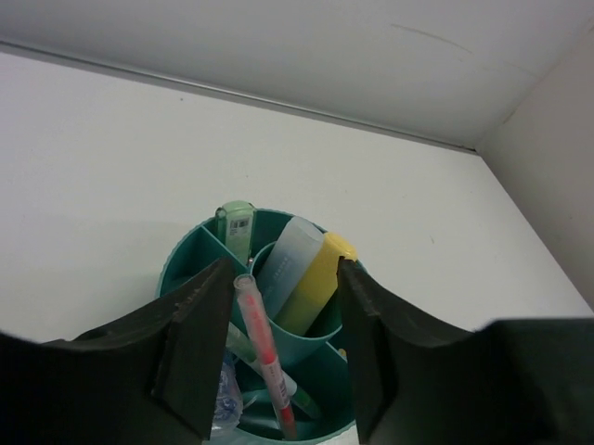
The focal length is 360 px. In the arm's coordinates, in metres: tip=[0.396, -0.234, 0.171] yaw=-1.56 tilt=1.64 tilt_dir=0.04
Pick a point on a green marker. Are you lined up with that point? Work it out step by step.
Green marker: pixel (238, 223)
Spot straight below the gripper: (239, 332)
Error right in the picture ≈ -0.009 m
Error up in the picture ≈ 0.075 m
Picture right, in the arm's axes = (cos(yaw), sin(yaw)) = (cos(-1.56), sin(-1.56)) = (0.011, -1.000)
Picture up, in the arm's axes = (-sin(yaw), cos(yaw)) = (1.000, 0.011)
Move = error right * picture right + error up * picture up = -0.009 * (0.011, -1.000) + 0.075 * (1.000, 0.011) = (0.075, 0.010) m
Target = tip + move = (0.396, -0.234) + (0.075, 0.010) = (0.471, -0.224) m
Length of the move = sqrt(0.075^2 + 0.010^2) = 0.076 m
Lined up (within 0.02 m)? 0.076 >= 0.02, so no
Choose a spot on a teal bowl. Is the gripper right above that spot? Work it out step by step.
Teal bowl: pixel (177, 271)
Spot straight below the gripper: (239, 332)
Error right in the picture ≈ -0.037 m
Error up in the picture ≈ 0.046 m
Picture right, in the arm's axes = (cos(yaw), sin(yaw)) = (cos(-1.56), sin(-1.56)) = (0.011, -1.000)
Picture up, in the arm's axes = (-sin(yaw), cos(yaw)) = (1.000, 0.011)
Move = error right * picture right + error up * picture up = -0.037 * (0.011, -1.000) + 0.046 * (1.000, 0.011) = (0.046, 0.038) m
Target = tip + move = (0.396, -0.234) + (0.046, 0.038) = (0.442, -0.196) m
Length of the move = sqrt(0.046^2 + 0.038^2) = 0.060 m
Lined up (within 0.02 m)? 0.060 >= 0.02, so no
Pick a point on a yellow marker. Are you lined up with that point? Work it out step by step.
Yellow marker: pixel (316, 283)
Spot straight below the gripper: (239, 332)
Error right in the picture ≈ 0.040 m
Error up in the picture ≈ 0.036 m
Picture right, in the arm's axes = (cos(yaw), sin(yaw)) = (cos(-1.56), sin(-1.56)) = (0.011, -1.000)
Picture up, in the arm's axes = (-sin(yaw), cos(yaw)) = (1.000, 0.011)
Move = error right * picture right + error up * picture up = 0.040 * (0.011, -1.000) + 0.036 * (1.000, 0.011) = (0.036, -0.040) m
Target = tip + move = (0.396, -0.234) + (0.036, -0.040) = (0.432, -0.274) m
Length of the move = sqrt(0.036^2 + (-0.040)^2) = 0.054 m
Lined up (within 0.02 m)? 0.054 >= 0.02, so no
